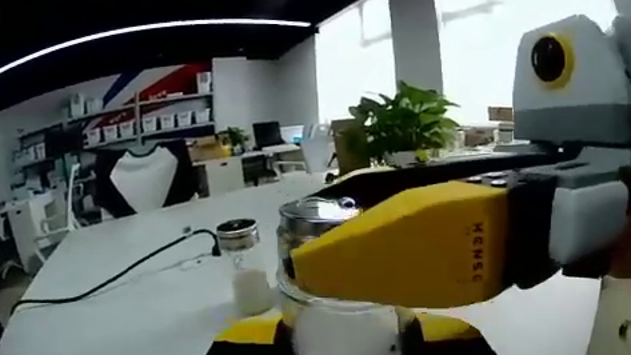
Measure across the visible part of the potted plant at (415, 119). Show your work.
Actual size: about 29.7 cm
Edges: (364, 135), (446, 111)
Size in pixels = sqrt((446 - 364)^2 + (135 - 111)^2) = 85 px
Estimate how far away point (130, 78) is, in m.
3.539
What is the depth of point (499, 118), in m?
1.501
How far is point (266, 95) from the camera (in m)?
5.068
